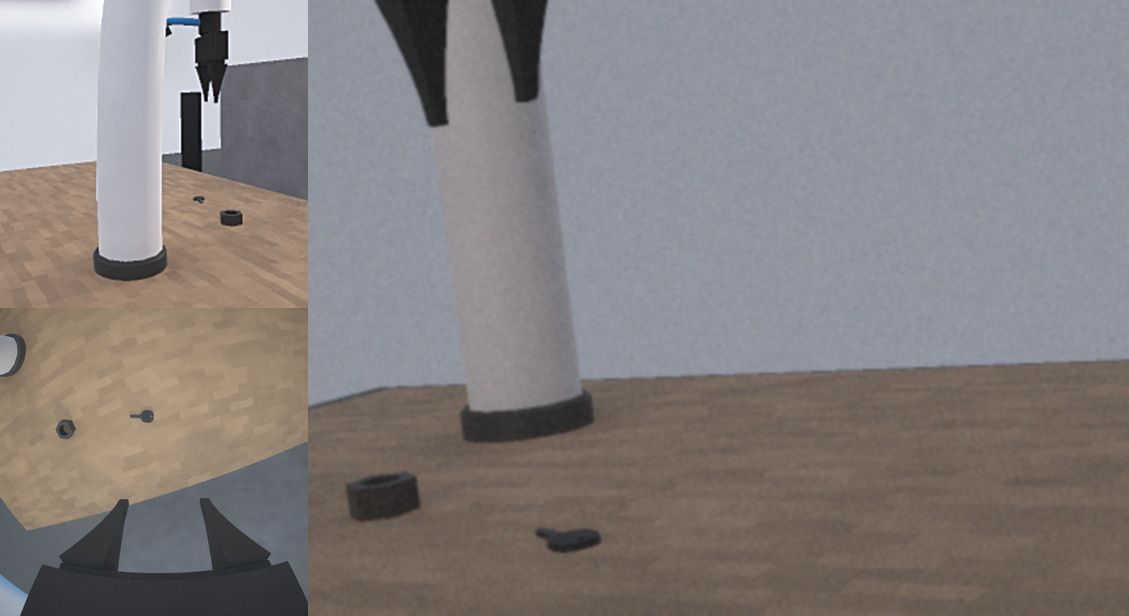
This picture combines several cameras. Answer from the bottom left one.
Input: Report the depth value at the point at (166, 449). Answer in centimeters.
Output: roughly 32.6 centimeters
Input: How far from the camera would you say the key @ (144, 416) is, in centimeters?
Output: roughly 29.5 centimeters
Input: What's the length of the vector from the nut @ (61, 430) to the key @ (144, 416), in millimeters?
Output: roughly 160 millimeters
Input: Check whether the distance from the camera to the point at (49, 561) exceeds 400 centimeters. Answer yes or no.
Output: no
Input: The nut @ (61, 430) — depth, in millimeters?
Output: roughly 304 millimeters
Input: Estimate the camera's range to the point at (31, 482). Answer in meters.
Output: roughly 0.368 meters
